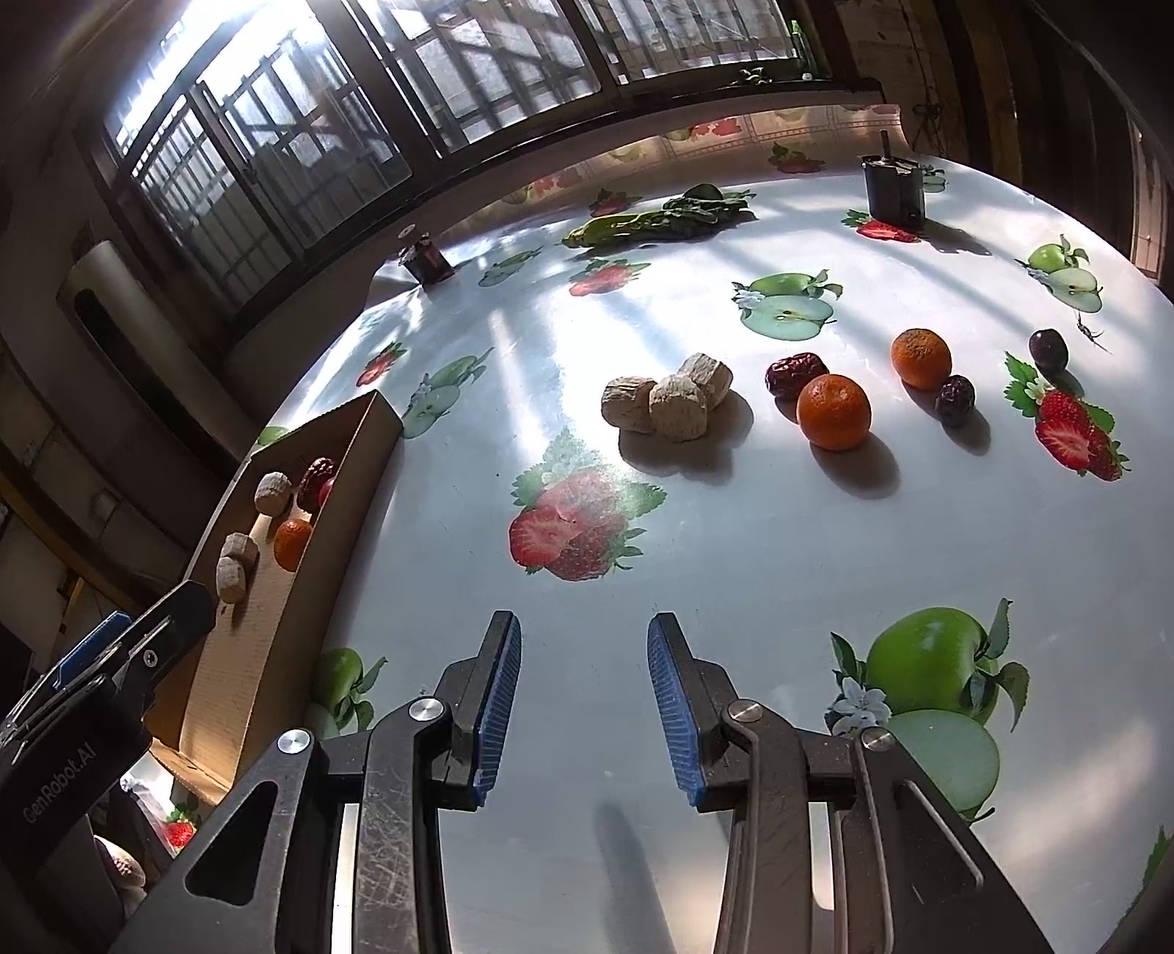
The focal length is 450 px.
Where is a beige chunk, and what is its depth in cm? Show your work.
Location: (679, 412)
Opposite edges: (673, 374), (682, 440)
Span in the image = √((682 - 673)² + (440 - 374)²) = 67 px
Physical span ≈ 3.1 cm
Depth = focal length · physical span / span in the image = 450 · 3.1 / 67 = 20.8 cm
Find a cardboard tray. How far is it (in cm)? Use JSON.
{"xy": [238, 690], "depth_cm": 22.4}
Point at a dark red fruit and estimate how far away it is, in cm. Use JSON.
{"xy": [789, 376], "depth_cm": 18.9}
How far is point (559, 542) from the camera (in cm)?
20.3
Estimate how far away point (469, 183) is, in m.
1.036
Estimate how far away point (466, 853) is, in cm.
12.8
